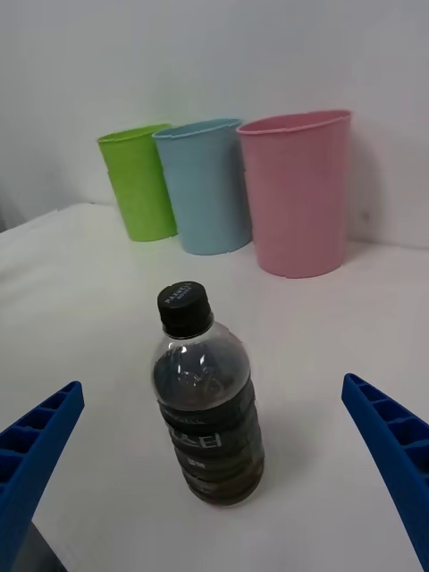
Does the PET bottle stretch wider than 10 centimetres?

nope

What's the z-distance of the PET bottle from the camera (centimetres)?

21.5

